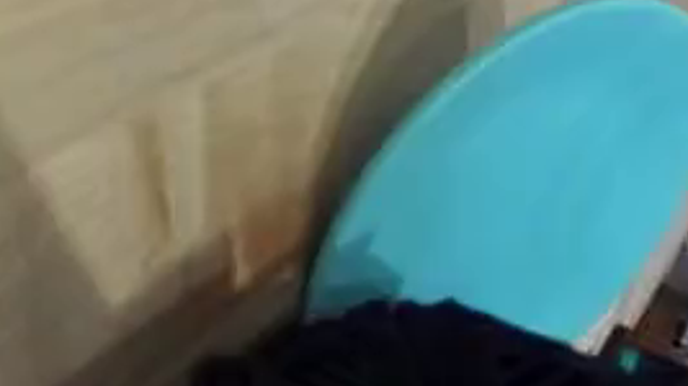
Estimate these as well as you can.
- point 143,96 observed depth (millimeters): 124
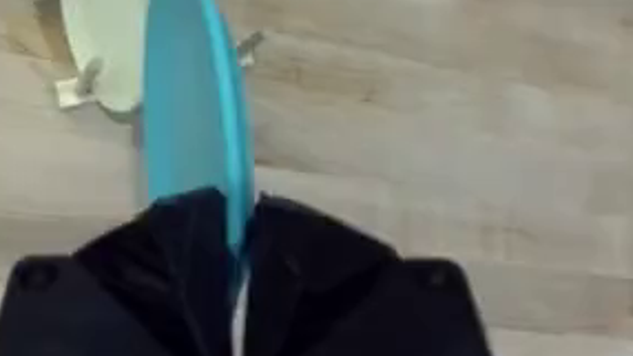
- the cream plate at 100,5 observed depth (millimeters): 426
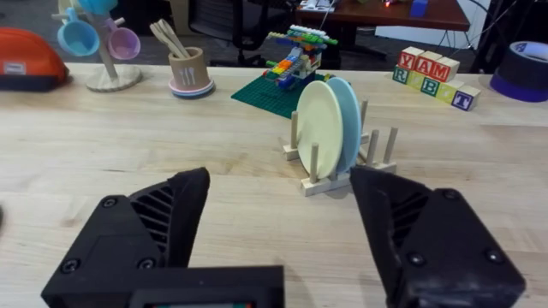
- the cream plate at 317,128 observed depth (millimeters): 368
